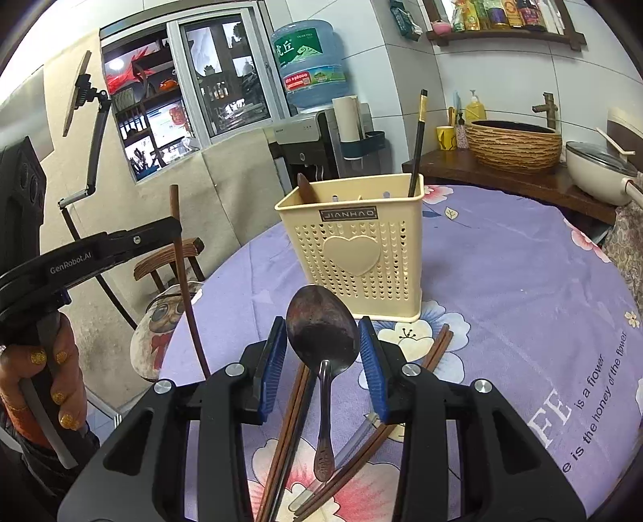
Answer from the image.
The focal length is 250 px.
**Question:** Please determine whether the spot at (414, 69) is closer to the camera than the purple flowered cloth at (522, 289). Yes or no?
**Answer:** No

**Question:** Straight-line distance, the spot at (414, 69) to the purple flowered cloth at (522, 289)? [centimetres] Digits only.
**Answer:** 97.6

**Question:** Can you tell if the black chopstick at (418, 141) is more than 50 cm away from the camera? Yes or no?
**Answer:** No

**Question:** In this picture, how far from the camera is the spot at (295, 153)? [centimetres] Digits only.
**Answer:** 96.8

